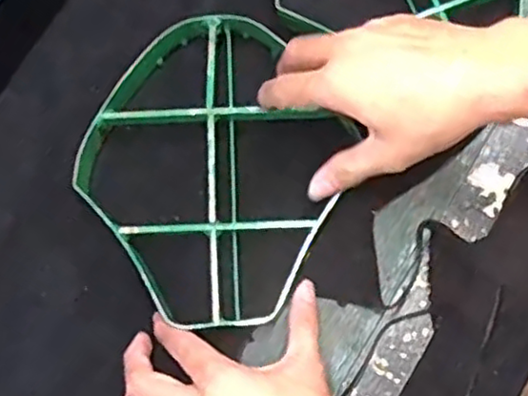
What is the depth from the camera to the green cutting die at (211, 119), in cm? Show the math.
Edges: (280, 37), (148, 291)
True span across the line of sight: about 21.1 cm
Span in the image = sqrt((280 - 148)^2 + (291 - 37)^2) = 286 px
Focal length: about 670 px
Depth = focal length * true span / span in the image = 670 * 21.1 / 286 = 49.4 cm
